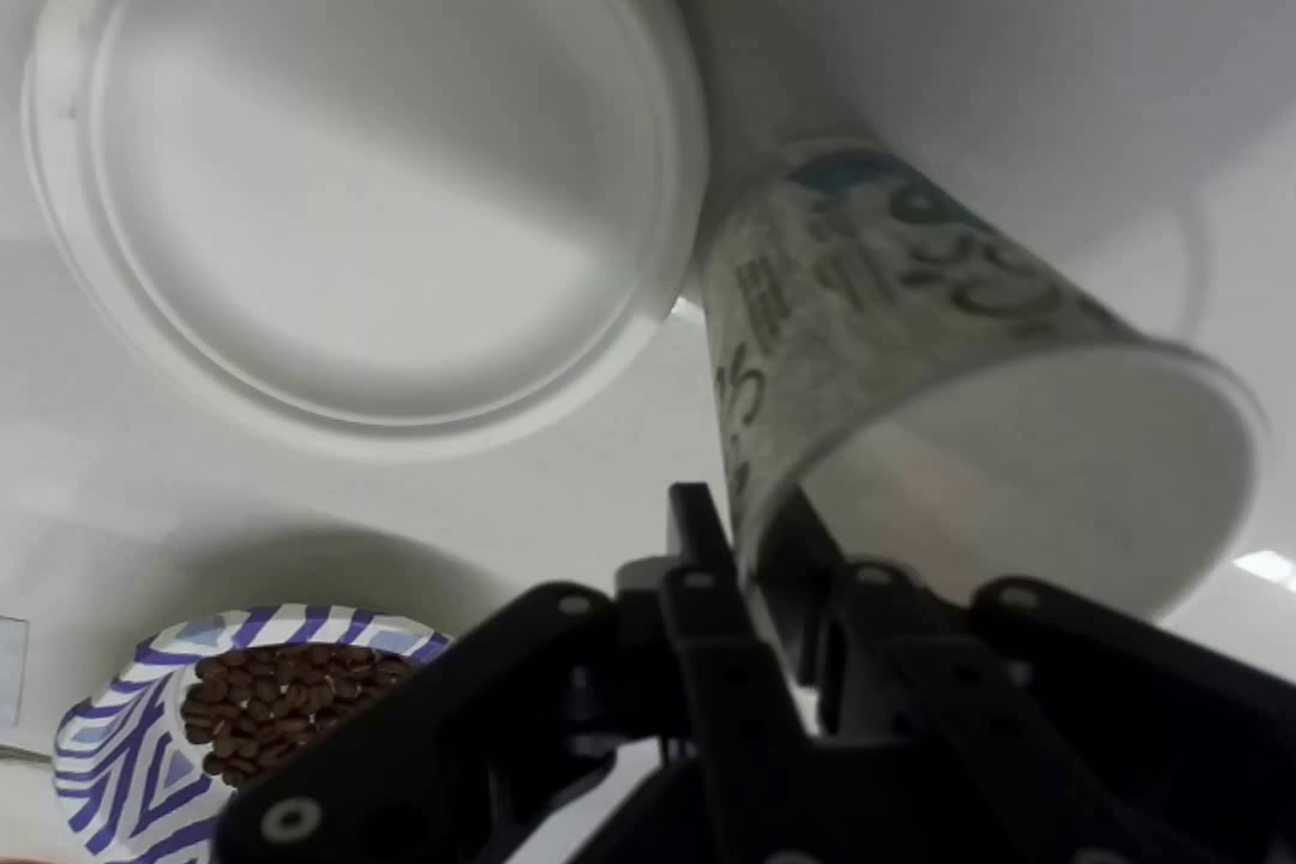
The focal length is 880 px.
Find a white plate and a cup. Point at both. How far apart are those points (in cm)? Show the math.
White plate: at (370, 190), depth ≈ 21.1 cm
Cup: at (893, 346), depth ≈ 13.9 cm
Gap across the image ≈ 10.9 cm
Depth gap = 21.1 - 13.9 = 7.2 cm
Distance = sqrt(gap across the image^2 + depth gap^2) = sqrt(10.9^2 + 7.2^2) = 13.1 cm
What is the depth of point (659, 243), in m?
0.22
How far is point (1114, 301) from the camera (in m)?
0.26
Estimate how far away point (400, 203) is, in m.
0.21
